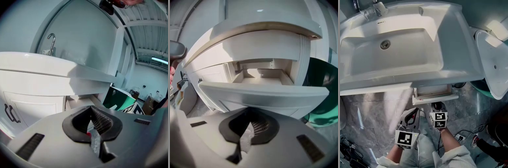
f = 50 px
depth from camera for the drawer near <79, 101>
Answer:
39.3 cm
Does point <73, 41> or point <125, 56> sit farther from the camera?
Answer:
point <125, 56>
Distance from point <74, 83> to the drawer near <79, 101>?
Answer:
23.3 cm
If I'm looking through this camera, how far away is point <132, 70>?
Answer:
209.4 cm
